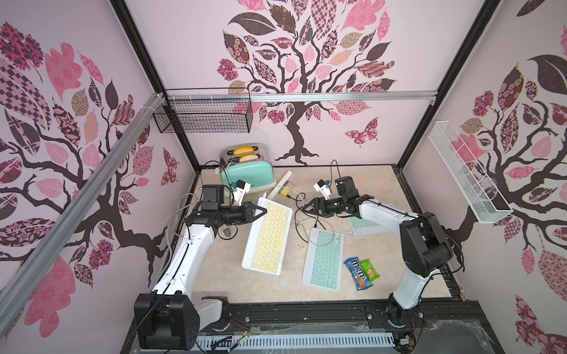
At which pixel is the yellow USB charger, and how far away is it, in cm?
(284, 191), 108.9 cm
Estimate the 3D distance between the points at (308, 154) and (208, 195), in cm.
72.1
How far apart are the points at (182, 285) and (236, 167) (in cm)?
63.1
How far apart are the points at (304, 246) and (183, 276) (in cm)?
57.0
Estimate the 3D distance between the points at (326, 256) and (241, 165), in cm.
54.9
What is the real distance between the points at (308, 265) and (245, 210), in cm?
37.8
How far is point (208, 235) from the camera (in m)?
0.54
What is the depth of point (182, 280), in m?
0.43
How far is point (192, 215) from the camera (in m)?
0.57
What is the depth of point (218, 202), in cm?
64.1
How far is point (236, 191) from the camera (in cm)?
72.4
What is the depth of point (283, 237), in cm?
79.7
